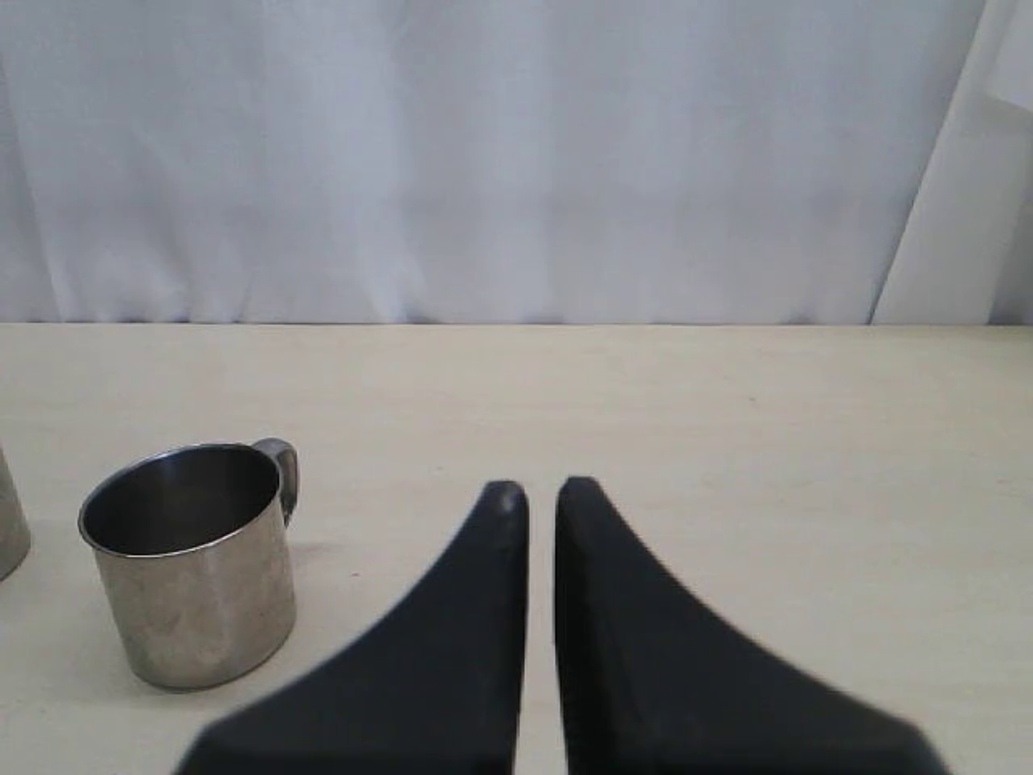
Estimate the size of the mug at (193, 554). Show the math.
True span: about 11.1 cm
Opposite edges: (185, 447), (203, 687)
Span in the image = sqrt((203 - 185)^2 + (687 - 447)^2) = 241 px
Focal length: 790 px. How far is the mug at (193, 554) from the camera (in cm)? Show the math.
Distance = focal length * true span / span in the image = 790 * 11.1 / 241 = 36.4 cm
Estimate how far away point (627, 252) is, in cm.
69.6
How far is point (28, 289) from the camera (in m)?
0.71
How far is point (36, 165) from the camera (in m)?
0.65
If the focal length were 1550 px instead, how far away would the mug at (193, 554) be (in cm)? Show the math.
Distance = focal length * true span / span in the image = 1550 * 11.1 / 241 = 71.4 cm
